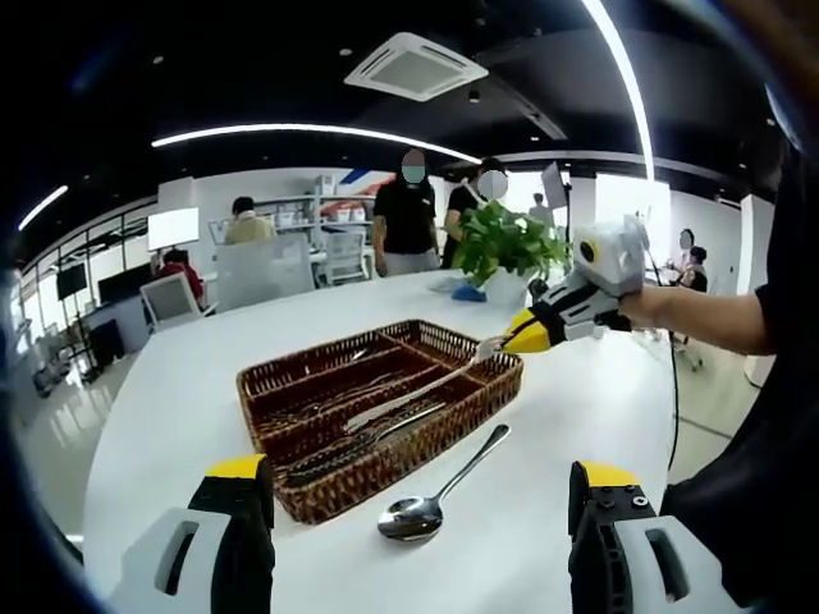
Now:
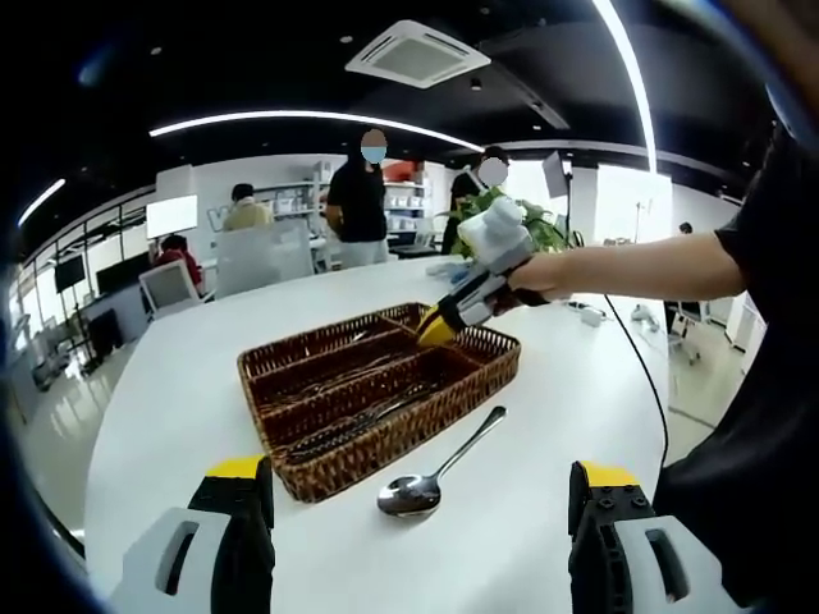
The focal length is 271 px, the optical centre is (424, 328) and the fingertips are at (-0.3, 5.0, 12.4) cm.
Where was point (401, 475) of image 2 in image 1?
[402, 497]
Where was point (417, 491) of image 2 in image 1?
[419, 514]
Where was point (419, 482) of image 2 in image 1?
[420, 504]
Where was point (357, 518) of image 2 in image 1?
[358, 541]
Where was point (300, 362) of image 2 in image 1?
[299, 381]
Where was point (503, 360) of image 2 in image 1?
[505, 377]
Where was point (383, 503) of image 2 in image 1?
[384, 527]
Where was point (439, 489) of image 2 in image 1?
[441, 511]
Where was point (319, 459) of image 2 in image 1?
[318, 483]
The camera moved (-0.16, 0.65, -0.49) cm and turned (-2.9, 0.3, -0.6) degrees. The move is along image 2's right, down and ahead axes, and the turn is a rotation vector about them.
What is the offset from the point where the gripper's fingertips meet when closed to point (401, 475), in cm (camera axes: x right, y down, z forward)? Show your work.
Same point in image 1: (402, 497)
Lens distortion: too large to triangulate
Depth ≈ 22.7 cm
Right of the camera ≈ -2.2 cm
Down from the camera ≈ 13.8 cm
From the fingertips = (right, down, depth) - fingertips = (-2.2, 13.8, 22.7) - (-0.3, 5.0, 12.4) = (-1.9, 8.8, 10.3) cm
Between the fingers? no
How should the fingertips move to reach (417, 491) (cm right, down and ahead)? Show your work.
Same point in image 1: (419, 514)
Lens distortion: too large to triangulate
Depth ≈ 19.3 cm
Right of the camera ≈ -0.5 cm
Down from the camera ≈ 13.4 cm
From the fingertips = (right, down, depth) - fingertips = (-0.5, 13.4, 19.3) - (-0.3, 5.0, 12.4) = (-0.2, 8.4, 6.9) cm
Between the fingers? no
